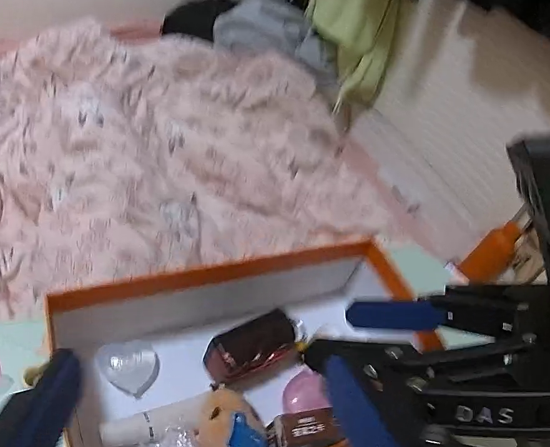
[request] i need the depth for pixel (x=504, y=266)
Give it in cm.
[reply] Its depth is about 73.5 cm.
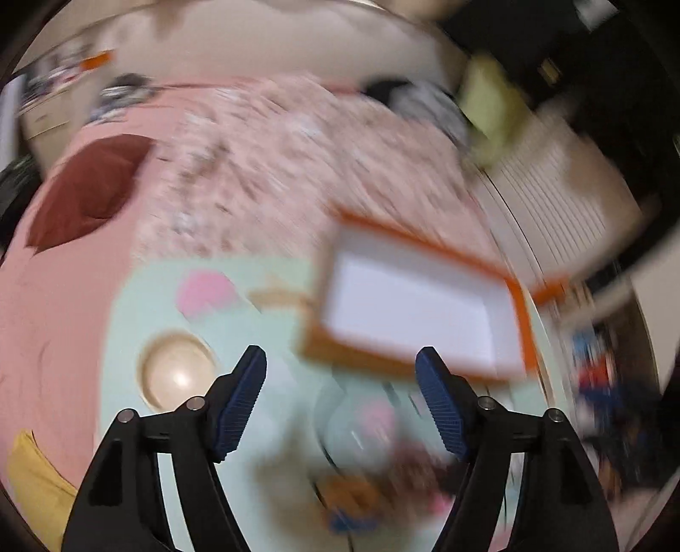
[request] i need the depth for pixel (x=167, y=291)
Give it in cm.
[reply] Its depth is about 21.5 cm.
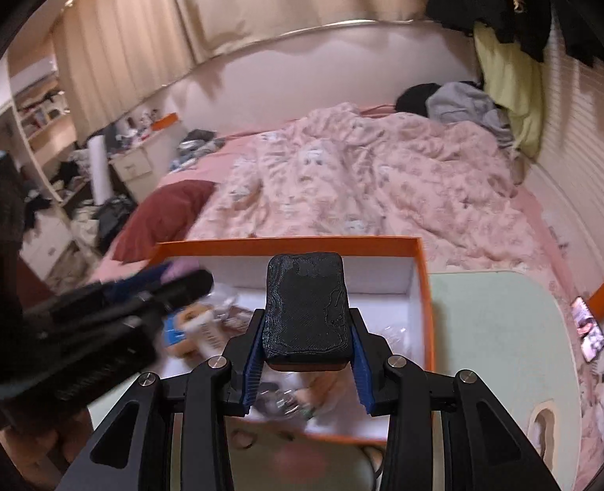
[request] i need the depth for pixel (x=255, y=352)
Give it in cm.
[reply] Its depth is about 8.4 cm.
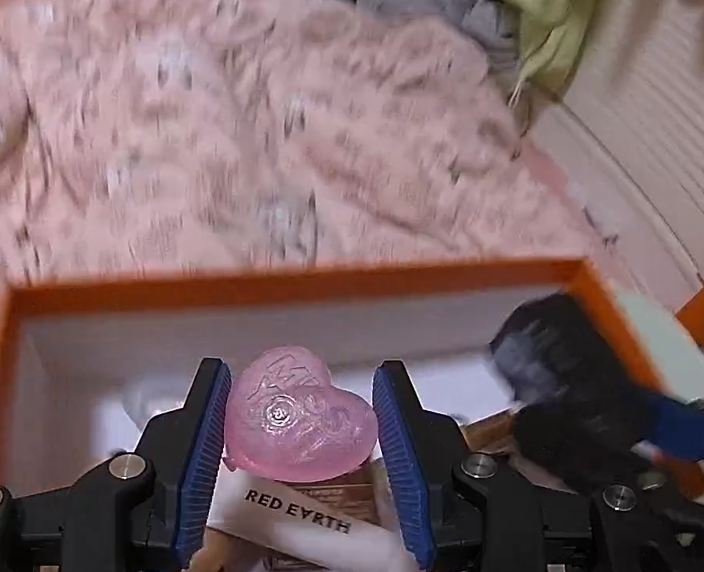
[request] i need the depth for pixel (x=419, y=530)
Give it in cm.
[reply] Its depth is about 7.5 cm.
